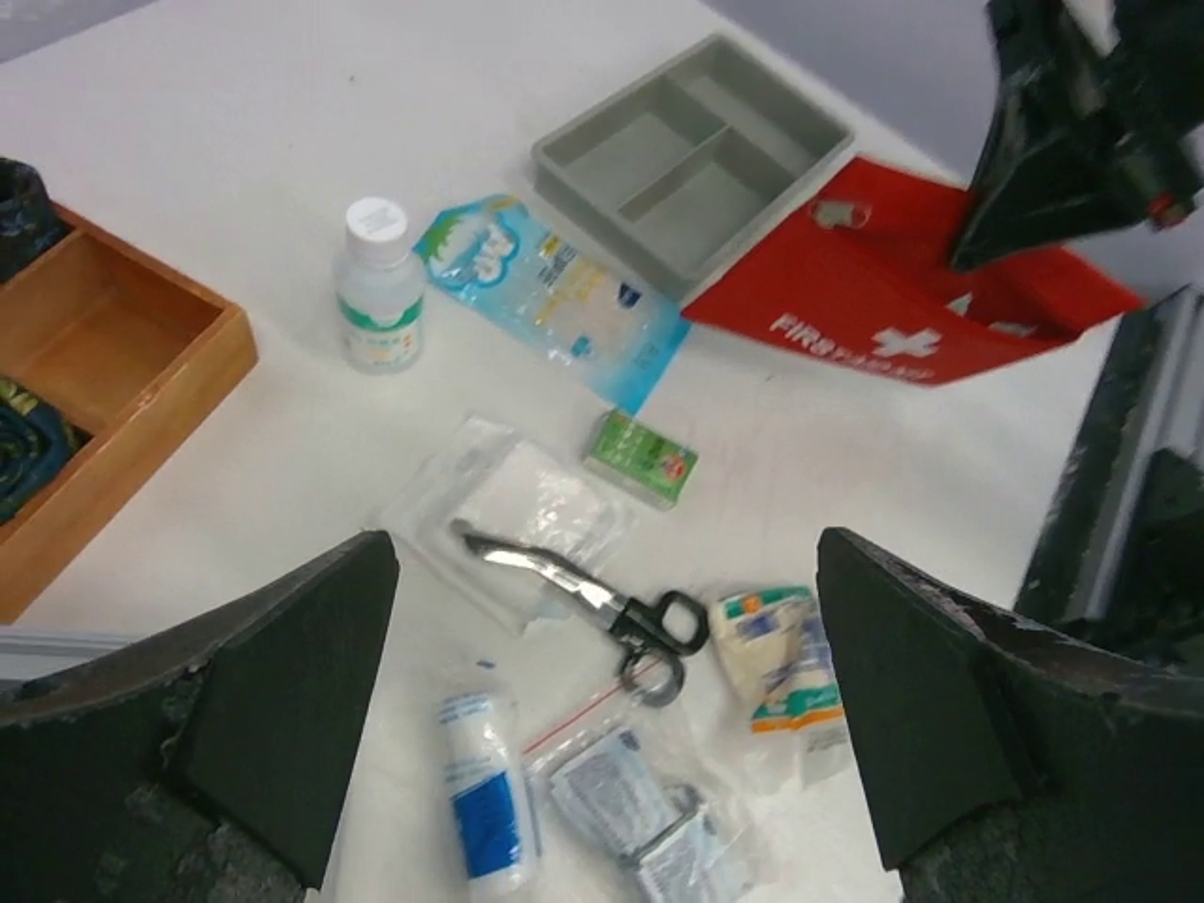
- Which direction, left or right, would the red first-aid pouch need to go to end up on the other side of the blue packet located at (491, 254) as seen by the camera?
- Left
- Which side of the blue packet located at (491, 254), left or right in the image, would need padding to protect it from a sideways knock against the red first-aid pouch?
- Right
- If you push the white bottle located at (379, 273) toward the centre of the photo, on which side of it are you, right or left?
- Left
